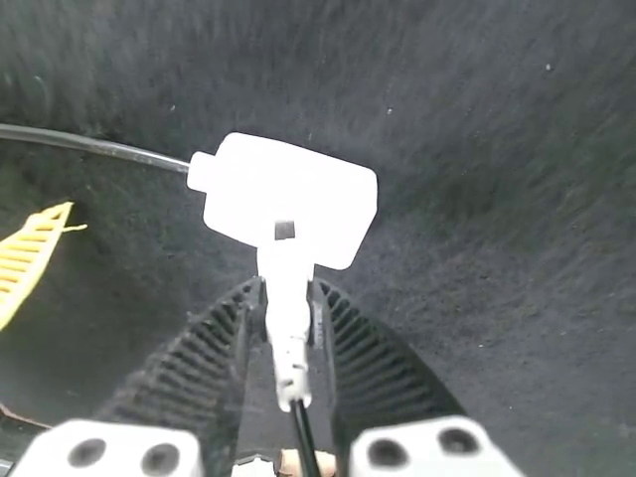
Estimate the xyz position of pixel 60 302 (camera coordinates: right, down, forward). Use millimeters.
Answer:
(-102, 29, 183)

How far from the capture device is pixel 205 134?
0.137 meters

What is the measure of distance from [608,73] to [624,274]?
0.248 feet

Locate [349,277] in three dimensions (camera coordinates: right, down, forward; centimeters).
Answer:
(1.4, 1.7, 16.7)

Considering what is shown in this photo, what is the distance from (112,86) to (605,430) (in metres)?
0.252

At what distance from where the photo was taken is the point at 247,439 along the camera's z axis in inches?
9.10

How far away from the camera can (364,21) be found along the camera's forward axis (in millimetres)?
116

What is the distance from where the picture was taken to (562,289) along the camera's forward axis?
0.539 feet

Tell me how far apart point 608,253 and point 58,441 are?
166mm

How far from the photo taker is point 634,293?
16.3 cm

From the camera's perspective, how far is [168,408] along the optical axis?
0.083 m

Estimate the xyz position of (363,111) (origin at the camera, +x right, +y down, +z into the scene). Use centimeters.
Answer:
(1.5, -3.5, 13.0)

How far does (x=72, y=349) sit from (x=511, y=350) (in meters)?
0.187

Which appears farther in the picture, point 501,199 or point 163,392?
point 501,199

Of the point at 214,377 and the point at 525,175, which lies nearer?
the point at 214,377

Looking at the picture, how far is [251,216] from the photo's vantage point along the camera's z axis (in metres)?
0.138

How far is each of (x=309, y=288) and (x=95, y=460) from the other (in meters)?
0.070

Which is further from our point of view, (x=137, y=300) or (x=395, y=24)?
(x=137, y=300)

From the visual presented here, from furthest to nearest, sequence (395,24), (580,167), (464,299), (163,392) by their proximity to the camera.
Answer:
1. (464,299)
2. (580,167)
3. (395,24)
4. (163,392)

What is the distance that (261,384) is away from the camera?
0.205 m

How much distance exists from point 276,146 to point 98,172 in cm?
6.0

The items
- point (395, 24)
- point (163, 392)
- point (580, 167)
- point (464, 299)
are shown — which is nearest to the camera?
point (163, 392)

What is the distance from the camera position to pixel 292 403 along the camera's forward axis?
0.114 m
